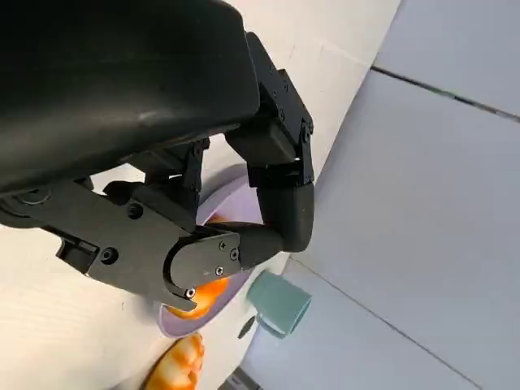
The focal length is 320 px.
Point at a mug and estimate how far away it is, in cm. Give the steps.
Position in the image: (279, 304)
Opposite edges: (250, 287), (300, 320)
Apparent size = √((300 - 250)² + (320 - 287)²) = 60 px
Physical size ≈ 9.8 cm
Depth = focal length · physical size / apparent size = 320 · 9.8 / 60 = 52.3 cm
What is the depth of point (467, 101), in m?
0.465
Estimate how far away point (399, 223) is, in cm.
53.4
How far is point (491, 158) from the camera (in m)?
0.452
